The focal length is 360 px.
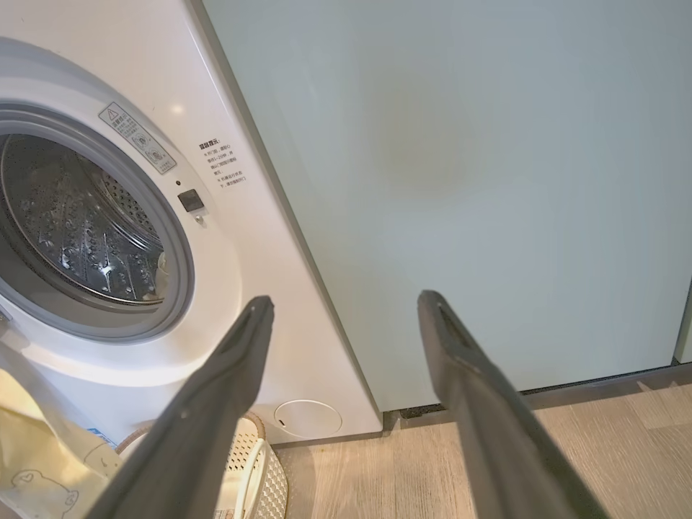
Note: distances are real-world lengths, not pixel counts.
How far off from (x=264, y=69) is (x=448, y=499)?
0.587 meters

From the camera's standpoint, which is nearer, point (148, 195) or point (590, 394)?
point (148, 195)

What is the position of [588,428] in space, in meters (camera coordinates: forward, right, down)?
(0.518, 0.370, 0.258)

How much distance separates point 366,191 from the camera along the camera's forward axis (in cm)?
35.4

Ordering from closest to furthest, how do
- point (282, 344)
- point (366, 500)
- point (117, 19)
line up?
point (117, 19) → point (282, 344) → point (366, 500)

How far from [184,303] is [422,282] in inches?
12.52

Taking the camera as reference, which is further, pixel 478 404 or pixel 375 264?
pixel 375 264

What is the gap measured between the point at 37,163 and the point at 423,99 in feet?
1.692

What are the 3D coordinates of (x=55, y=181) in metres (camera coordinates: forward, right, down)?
(0.474, -0.403, -0.109)

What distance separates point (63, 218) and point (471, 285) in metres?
0.580

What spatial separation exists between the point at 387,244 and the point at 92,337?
476mm

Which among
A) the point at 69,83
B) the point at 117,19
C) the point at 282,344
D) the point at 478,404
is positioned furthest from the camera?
the point at 282,344

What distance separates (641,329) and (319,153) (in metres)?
0.463

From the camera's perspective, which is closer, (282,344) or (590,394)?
(282,344)

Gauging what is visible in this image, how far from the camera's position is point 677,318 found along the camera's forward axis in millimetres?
429

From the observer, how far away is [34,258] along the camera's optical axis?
52.8 centimetres

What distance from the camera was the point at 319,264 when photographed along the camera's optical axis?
40.4 centimetres

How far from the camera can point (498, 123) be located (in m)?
0.315

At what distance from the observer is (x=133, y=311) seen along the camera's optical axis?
1.772 ft

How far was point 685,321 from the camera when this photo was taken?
43.1cm

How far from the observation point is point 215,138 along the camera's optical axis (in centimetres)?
33.2

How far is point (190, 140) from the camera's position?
0.335 metres

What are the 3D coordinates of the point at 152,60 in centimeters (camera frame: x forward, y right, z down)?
(29.8, -16.8, -17.3)
